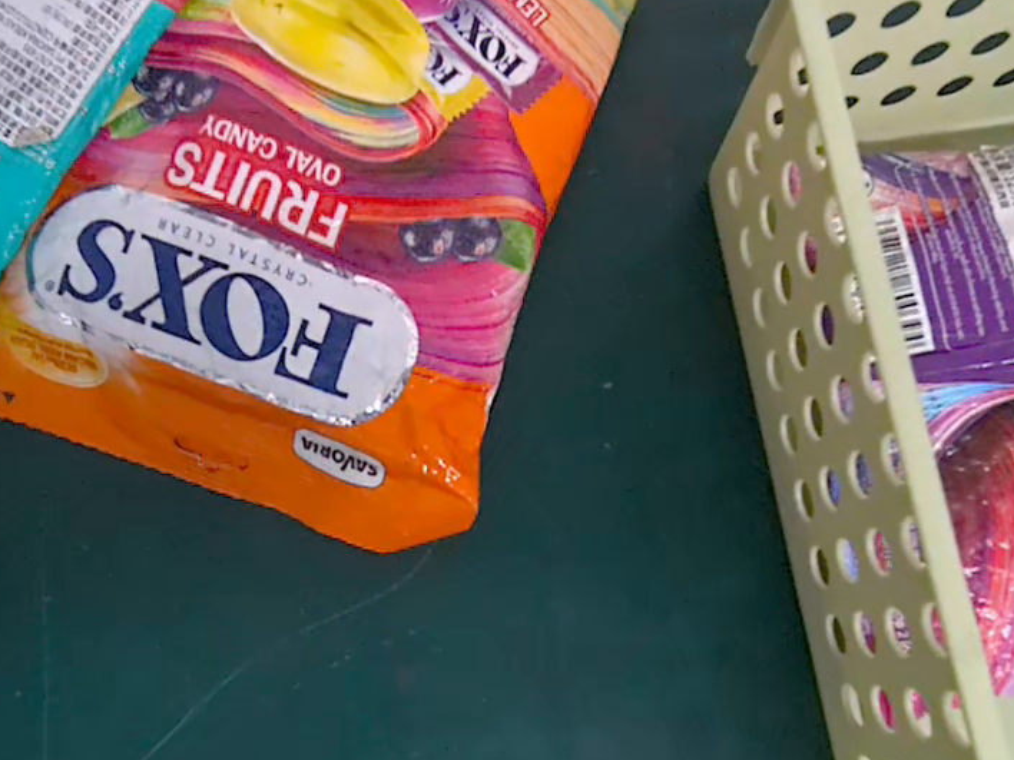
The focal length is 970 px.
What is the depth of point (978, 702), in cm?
15.4
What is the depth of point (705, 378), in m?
0.249
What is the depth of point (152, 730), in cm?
23.5
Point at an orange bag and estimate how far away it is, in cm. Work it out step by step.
Pixel: (259, 292)
Edges: (126, 93), (544, 228)
Size in the image = sqrt((544 - 126)^2 + (228 - 93)^2) = 439 px
Real size ≈ 10.9 cm
Depth = focal length * real size / size in the image = 970 * 10.9 / 439 = 24.1 cm
